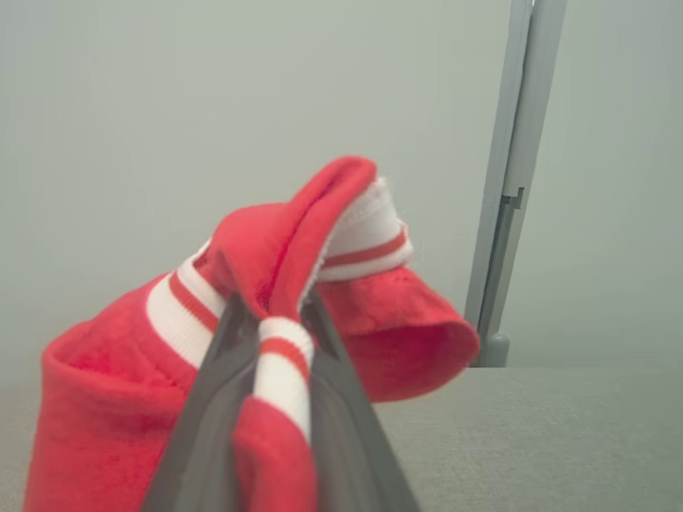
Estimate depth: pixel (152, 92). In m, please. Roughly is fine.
0.57
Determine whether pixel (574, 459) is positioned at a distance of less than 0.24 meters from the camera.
No.
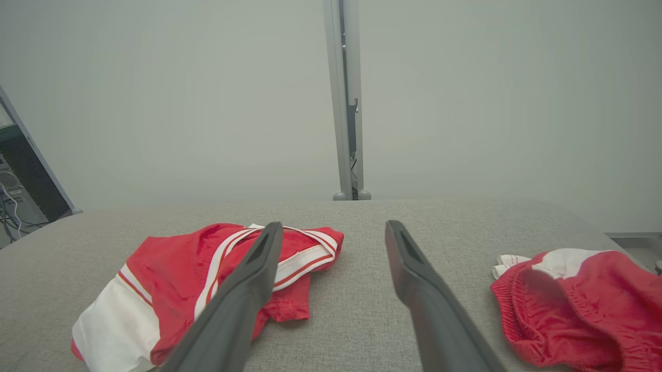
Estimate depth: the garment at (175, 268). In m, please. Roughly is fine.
0.23
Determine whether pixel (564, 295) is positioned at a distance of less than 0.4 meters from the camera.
Yes.
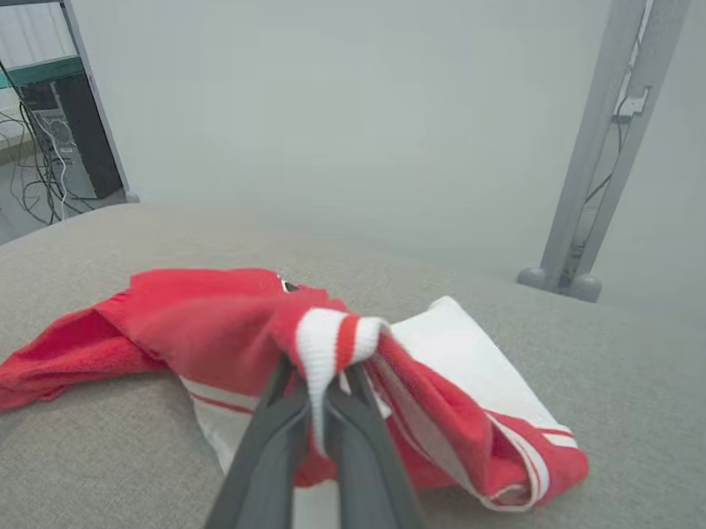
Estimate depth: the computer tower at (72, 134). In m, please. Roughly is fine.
1.51
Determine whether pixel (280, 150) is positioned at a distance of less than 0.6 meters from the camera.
No.
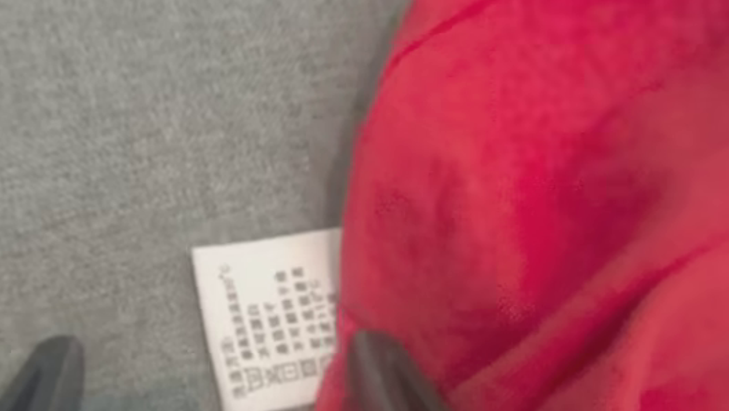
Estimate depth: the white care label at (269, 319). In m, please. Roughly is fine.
0.10
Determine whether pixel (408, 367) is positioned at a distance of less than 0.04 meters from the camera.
No.
